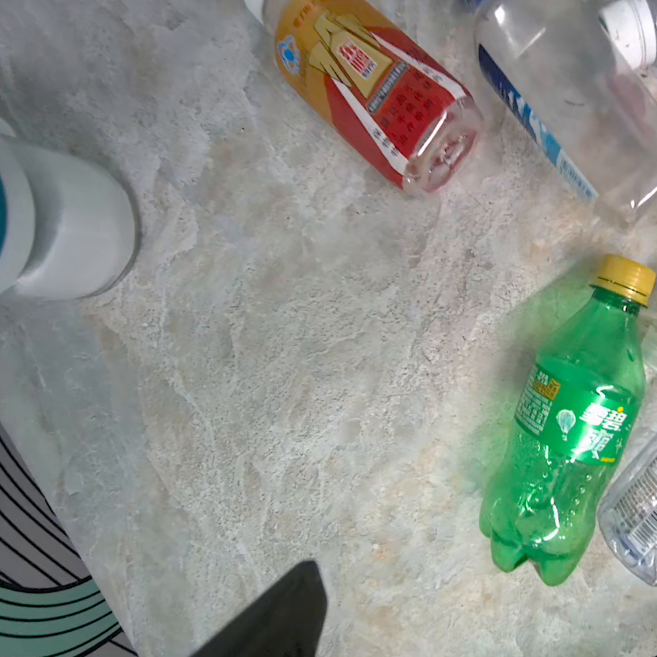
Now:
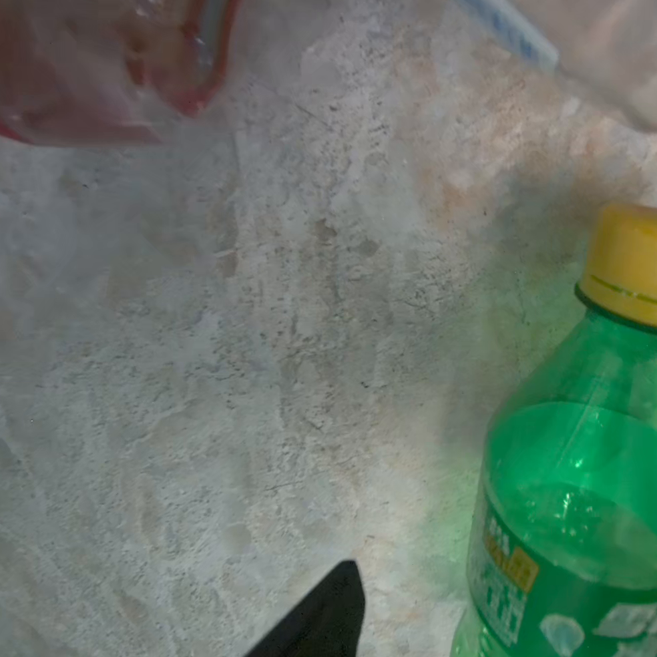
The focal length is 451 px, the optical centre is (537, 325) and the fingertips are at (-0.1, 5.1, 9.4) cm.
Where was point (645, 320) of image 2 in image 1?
[618, 292]
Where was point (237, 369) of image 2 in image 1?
[396, 318]
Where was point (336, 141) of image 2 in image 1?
[487, 216]
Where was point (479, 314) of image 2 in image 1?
[534, 308]
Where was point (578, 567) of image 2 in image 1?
[579, 382]
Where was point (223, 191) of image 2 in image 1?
[425, 227]
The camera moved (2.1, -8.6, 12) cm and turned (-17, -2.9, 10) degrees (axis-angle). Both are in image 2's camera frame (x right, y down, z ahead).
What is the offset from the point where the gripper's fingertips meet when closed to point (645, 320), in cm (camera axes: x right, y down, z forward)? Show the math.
Match in image 1: (618, 292)
Lens distortion: small
With the camera's turn undone = (618, 292) rotated by (17, 2.9, -10) degrees = (629, 132)
Shift in y = 132 - 320 = -188 px
Pixels from centre = 132 - 325 = -193 px
Depth = (focal length · move down - pixels from centre · move ahead) / shift = (451 · (-8.6) - (-193) · 12) / (-188) = (-3878.6 - (-2316)) / (-188) = -1562.6 / (-188) = 8.3 cm
Right of the camera = (x - centre x) · depth / focal length = (645 - 537) · 8.3 / 451 = 2.0 cm
Down from the camera = (y - centre y) · depth / focal length = (320 - 325) · 8.3 / 451 = -0.1 cm
From the fingertips = (right, down, depth) - fingertips = (2.0, -0.1, 8.3) - (-0.1, 5.1, 9.4) = (2.1, -5.2, -1.1) cm
Would the fingertips close on that exact spot? no
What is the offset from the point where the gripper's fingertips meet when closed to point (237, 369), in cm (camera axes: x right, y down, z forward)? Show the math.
Match in image 1: (396, 318)
Lens distortion: small
With the camera's turn undone = (396, 318) rotated by (17, 2.9, -10) degrees = (404, 205)
Shift in x = 404 - 237 = 167 px
Pixels from centre = 404 - 537 = -133 px
Depth = (focal length · move right - pixels from centre · move ahead) / shift = (451 · 2.1 - (-133) · 12) / 167 = (947.1 - (-1596)) / 167 = 2543.1 / 167 = 15.2 cm
Right of the camera = (x - centre x) · depth / focal length = (237 - 537) · 15.2 / 451 = -10.1 cm
Down from the camera = (y - centre y) · depth / focal length = (369 - 325) · 15.2 / 451 = 1.5 cm
From the fingertips = (right, down, depth) - fingertips = (-10.1, 1.5, 15.2) - (-0.1, 5.1, 9.4) = (-10.0, -3.6, 5.8) cm
Would the fingertips close on that exact spot? no
